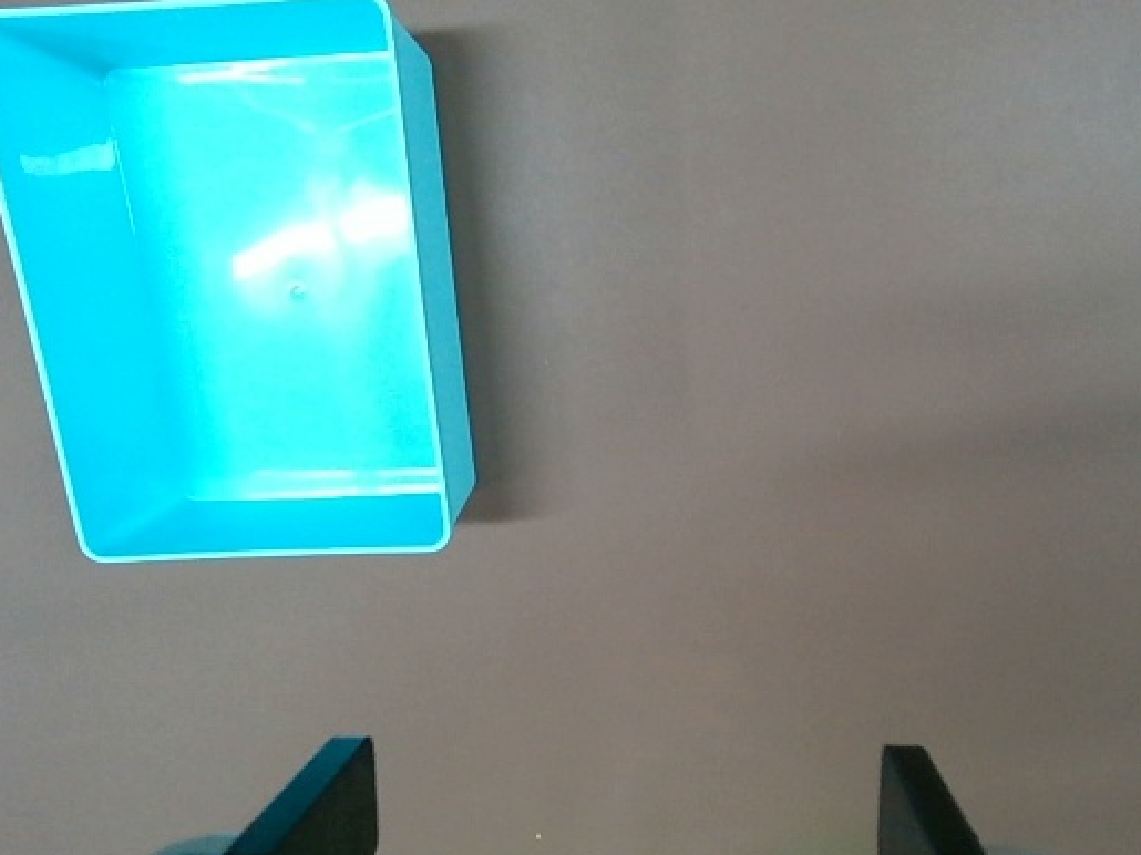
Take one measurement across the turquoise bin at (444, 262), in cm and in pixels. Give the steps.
Real size ~ 32.6 cm
Edges: (193, 1), (251, 556)
Apparent size = sqrt((251 - 193)**2 + (556 - 1)**2) = 558 px
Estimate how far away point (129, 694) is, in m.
0.685
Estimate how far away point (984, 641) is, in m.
0.655
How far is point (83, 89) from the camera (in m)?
0.563
